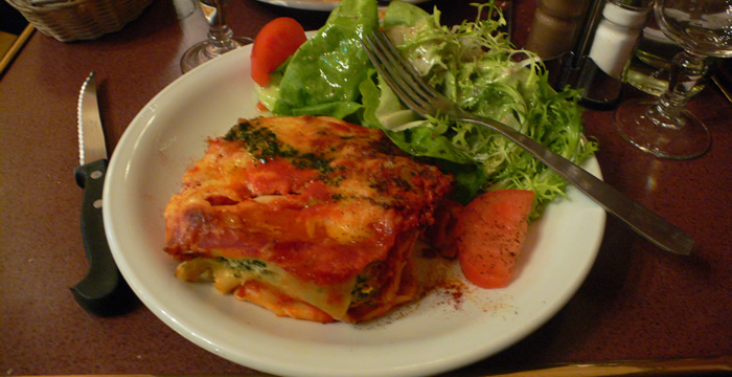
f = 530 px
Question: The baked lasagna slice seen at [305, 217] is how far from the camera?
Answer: 23.9 centimetres

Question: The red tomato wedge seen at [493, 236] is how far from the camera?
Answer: 26.2 centimetres

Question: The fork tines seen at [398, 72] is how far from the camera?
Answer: 31.7 centimetres

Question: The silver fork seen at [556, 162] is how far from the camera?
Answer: 27.3 centimetres

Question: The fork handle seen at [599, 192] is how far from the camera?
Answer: 25.9 centimetres

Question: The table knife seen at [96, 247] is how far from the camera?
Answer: 25.8 centimetres

